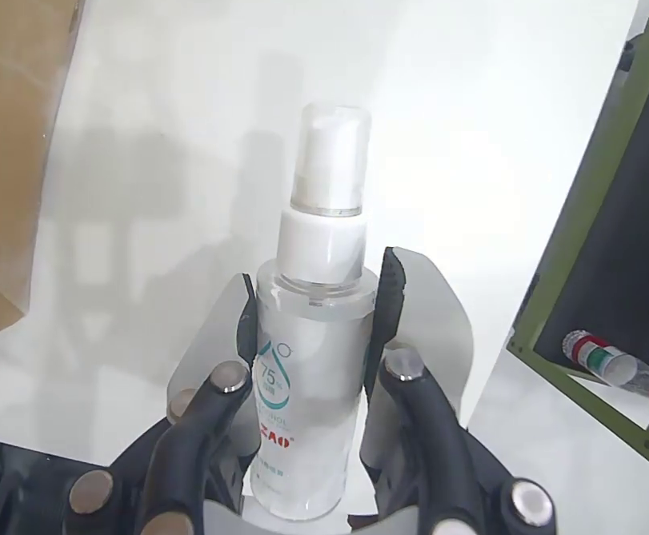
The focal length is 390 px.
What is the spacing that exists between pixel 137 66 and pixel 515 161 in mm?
174

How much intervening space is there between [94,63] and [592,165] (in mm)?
849

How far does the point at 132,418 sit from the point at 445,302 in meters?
0.181

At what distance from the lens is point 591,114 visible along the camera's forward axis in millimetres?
177

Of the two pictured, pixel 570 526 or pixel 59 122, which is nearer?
pixel 59 122

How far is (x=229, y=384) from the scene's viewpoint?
8.4 centimetres

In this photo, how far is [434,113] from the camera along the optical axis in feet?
0.569

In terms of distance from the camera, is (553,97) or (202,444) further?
(553,97)

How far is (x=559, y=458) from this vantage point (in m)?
0.980

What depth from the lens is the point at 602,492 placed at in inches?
40.08

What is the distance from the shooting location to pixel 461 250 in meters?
0.187

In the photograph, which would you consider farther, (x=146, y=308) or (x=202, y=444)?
(x=146, y=308)

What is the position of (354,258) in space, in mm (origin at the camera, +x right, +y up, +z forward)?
(7, 2, 106)

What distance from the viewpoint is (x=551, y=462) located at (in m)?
0.980

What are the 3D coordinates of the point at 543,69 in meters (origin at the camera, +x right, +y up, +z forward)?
(0.098, 0.089, 0.172)

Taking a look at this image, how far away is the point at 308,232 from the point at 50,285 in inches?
6.06

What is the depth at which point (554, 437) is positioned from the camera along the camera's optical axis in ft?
3.176

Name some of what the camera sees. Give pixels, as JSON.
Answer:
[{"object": "clear spray bottle", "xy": [307, 387]}]
